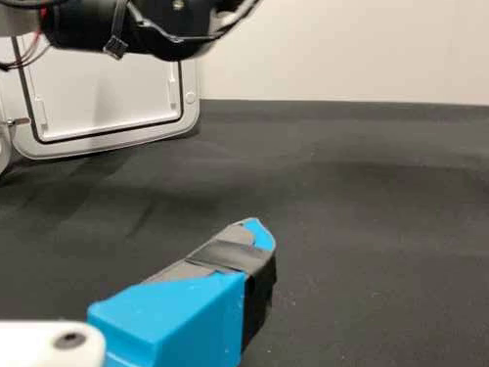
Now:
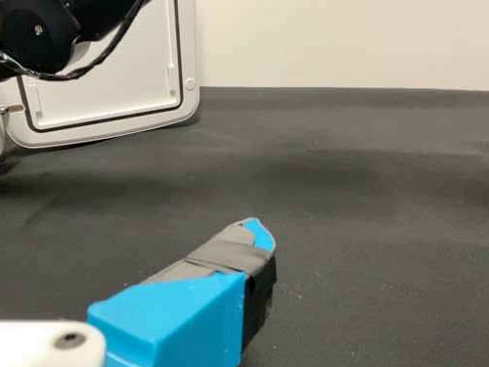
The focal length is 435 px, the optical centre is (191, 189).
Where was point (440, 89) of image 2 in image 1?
[434, 103]
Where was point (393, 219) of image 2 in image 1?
[385, 230]
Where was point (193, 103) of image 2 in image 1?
[193, 116]
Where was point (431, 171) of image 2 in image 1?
[423, 183]
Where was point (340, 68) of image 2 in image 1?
[337, 83]
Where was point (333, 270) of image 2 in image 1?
[327, 278]
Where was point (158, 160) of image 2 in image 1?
[159, 171]
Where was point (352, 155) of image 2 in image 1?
[347, 167]
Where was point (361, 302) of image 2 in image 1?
[353, 309]
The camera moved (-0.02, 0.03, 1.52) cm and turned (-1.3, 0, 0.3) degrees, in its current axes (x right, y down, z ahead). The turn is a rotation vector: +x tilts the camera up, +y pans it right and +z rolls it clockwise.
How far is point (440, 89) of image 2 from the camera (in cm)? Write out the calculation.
Match in image 1: (434, 103)
Lens distortion: small
Corrected for the turn = (434, 103) rotated by (1.3, 0, -0.3) degrees = (435, 91)
Shift in x = 435 − 440 = -5 px, too small to triangulate
Depth ≈ 72.2 cm
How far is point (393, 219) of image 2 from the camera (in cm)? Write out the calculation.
Match in image 1: (385, 230)
Lens distortion: small
Corrected for the turn = (385, 230) rotated by (1.3, 0, -0.3) degrees = (385, 219)
Shift in x = 385 − 393 = -8 px, too small to triangulate
Depth ≈ 38.7 cm
